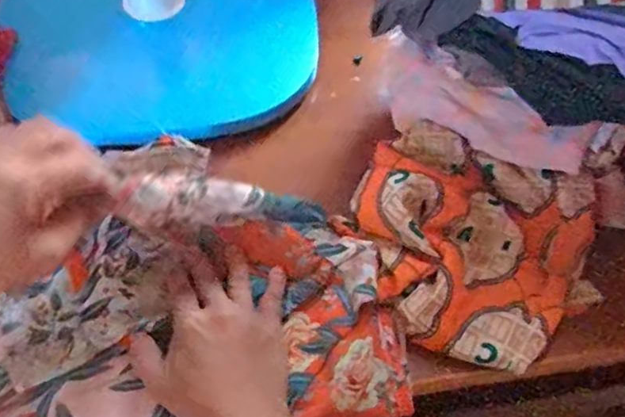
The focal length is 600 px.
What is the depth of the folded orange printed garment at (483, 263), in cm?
45.1
